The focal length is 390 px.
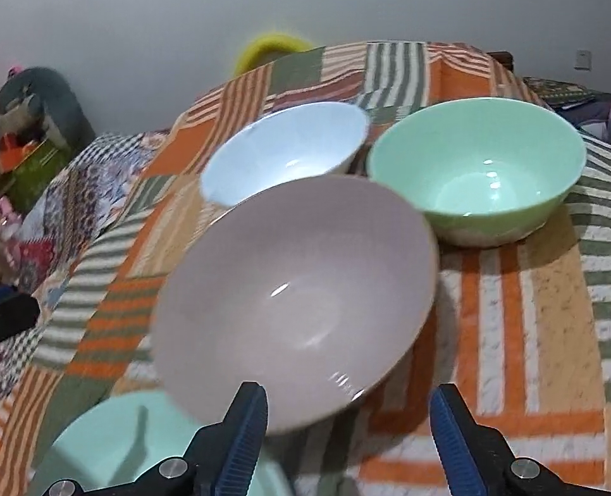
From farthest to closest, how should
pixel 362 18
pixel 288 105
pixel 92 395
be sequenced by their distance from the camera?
pixel 362 18 > pixel 288 105 > pixel 92 395

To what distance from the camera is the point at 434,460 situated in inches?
5.93

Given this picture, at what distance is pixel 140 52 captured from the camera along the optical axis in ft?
4.580

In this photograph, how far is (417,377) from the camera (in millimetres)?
183

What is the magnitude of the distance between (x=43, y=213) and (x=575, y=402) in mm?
1153

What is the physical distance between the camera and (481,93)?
1.717 feet

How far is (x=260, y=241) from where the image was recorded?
0.253 meters

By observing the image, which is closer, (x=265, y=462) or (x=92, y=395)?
(x=265, y=462)

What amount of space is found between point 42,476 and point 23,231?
0.965 metres

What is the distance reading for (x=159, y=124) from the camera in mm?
1630

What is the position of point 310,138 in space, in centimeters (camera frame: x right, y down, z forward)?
(0.3, -10.1, 35.2)

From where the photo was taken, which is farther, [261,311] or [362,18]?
[362,18]

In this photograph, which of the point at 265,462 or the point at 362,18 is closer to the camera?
the point at 265,462

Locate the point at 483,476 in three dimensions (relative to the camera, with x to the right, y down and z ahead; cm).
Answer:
(3.6, 4.6, 6.4)

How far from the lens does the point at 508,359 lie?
170mm

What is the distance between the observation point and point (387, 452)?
0.161 metres

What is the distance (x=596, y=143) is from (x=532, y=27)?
134.9 centimetres

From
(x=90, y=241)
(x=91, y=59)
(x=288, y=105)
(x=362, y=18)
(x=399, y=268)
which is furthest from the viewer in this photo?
(x=91, y=59)

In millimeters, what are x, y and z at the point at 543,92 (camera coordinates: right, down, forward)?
(832, -598, 1151)

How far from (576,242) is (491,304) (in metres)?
0.075

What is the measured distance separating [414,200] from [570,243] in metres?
0.112

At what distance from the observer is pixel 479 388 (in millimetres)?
166

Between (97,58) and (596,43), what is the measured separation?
6.942ft
